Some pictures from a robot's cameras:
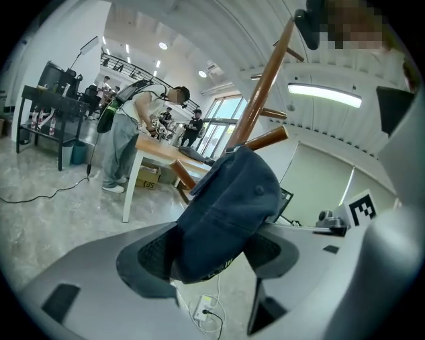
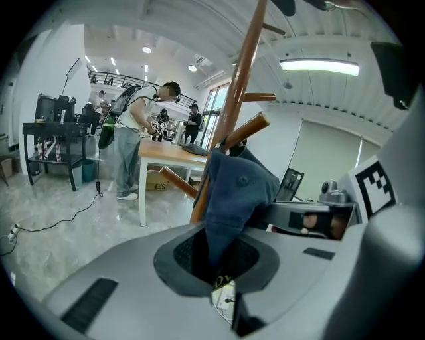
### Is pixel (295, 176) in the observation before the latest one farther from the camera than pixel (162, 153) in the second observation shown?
yes

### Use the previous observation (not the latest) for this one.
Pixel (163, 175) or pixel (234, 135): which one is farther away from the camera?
pixel (163, 175)

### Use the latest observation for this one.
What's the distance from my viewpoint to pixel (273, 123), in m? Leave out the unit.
2.64

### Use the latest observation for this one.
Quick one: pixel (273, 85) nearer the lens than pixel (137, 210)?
no

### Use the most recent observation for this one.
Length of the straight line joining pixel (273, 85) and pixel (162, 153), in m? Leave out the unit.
2.91

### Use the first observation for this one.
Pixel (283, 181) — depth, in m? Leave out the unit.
2.59

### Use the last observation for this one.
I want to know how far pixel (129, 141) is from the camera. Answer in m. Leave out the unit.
0.87

